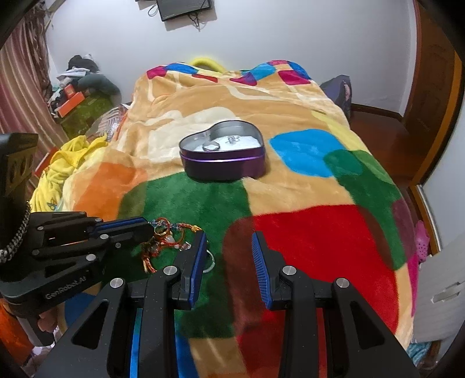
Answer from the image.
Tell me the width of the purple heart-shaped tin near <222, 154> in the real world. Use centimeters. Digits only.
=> 9.4
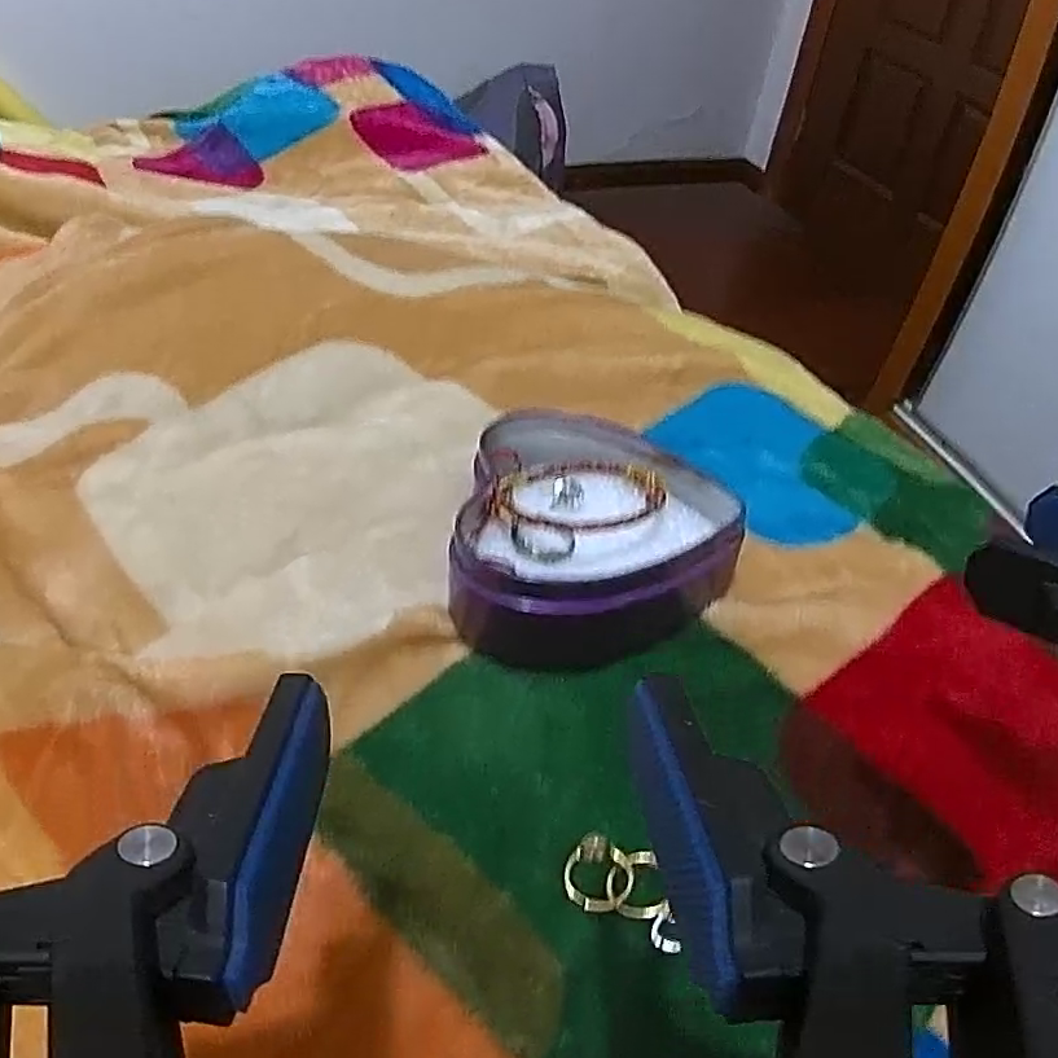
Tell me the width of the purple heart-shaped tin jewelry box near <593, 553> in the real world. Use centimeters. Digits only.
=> 9.7
